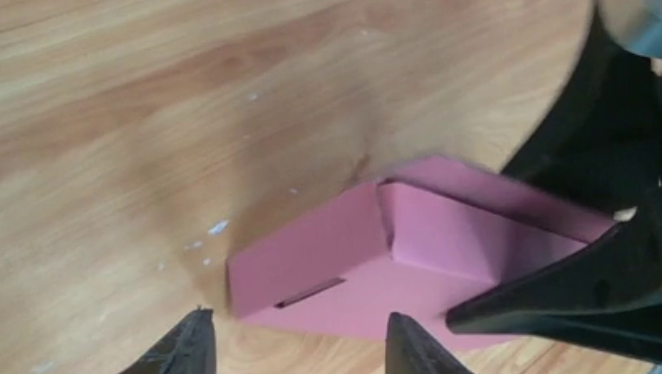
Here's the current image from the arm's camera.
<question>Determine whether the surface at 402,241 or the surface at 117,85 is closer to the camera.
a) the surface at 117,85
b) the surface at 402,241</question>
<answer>b</answer>
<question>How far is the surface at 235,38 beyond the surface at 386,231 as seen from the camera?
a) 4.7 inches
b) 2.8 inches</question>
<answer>b</answer>
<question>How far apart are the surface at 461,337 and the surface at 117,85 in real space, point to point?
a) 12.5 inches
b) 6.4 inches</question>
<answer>b</answer>
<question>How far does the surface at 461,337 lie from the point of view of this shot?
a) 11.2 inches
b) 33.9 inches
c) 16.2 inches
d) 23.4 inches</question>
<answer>a</answer>
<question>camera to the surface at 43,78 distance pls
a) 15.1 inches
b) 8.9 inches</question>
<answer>b</answer>
